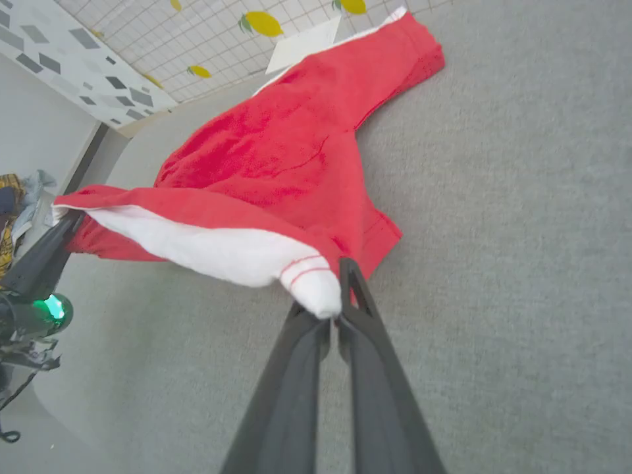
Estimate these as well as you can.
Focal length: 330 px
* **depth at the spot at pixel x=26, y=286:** 24.6 cm
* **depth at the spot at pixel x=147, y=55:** 107.6 cm
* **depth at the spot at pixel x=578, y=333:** 15.1 cm
